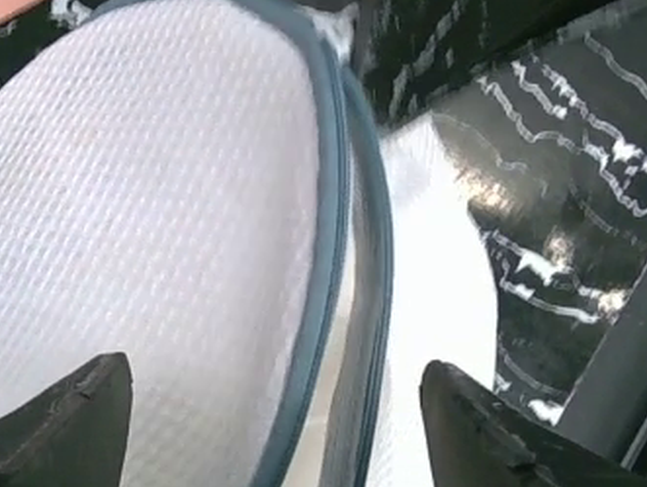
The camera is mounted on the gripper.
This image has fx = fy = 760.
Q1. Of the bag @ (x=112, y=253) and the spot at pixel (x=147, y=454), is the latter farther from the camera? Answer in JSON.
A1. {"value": false}

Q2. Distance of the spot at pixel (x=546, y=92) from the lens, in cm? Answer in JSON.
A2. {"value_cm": 32.1}

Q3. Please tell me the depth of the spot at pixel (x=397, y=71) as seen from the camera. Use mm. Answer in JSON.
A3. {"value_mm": 153}

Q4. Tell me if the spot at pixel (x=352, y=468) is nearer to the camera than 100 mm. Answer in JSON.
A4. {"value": false}

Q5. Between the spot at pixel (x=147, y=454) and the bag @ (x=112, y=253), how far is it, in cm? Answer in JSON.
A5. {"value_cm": 4.7}

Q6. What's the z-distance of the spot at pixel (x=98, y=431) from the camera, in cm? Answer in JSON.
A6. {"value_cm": 11.6}

